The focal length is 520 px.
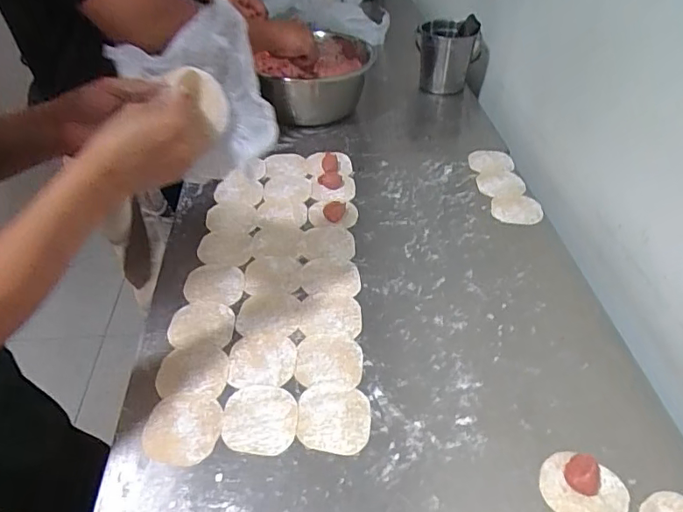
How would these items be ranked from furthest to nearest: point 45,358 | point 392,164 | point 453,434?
point 45,358
point 392,164
point 453,434

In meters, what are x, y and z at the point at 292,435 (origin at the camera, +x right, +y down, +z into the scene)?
(-0.051, 0.189, 0.549)

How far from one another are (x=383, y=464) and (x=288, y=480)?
9.6cm

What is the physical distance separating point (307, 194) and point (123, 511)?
528 mm

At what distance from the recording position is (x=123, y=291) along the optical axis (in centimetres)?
162.6

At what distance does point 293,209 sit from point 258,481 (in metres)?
0.442

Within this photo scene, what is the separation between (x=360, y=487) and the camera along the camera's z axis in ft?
1.670

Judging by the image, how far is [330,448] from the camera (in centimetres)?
53.8

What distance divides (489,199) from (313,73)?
426 mm

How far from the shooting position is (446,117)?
110.8 centimetres

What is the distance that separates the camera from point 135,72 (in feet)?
1.807

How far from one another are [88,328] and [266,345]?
120.4cm

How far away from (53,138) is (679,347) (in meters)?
0.734

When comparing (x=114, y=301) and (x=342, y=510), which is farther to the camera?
(x=114, y=301)

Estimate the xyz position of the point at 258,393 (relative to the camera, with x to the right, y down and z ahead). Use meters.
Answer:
(-0.094, 0.155, 0.589)

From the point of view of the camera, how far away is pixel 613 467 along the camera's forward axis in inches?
20.68

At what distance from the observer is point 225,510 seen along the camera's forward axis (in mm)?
491

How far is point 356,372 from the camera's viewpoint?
609mm

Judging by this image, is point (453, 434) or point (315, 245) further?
point (315, 245)

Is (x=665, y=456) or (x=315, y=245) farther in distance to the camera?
(x=315, y=245)

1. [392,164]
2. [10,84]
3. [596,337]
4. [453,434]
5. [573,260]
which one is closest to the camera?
[453,434]

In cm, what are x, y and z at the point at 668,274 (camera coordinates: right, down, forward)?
(40.0, 2.3, 63.5)

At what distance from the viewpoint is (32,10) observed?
0.933 metres
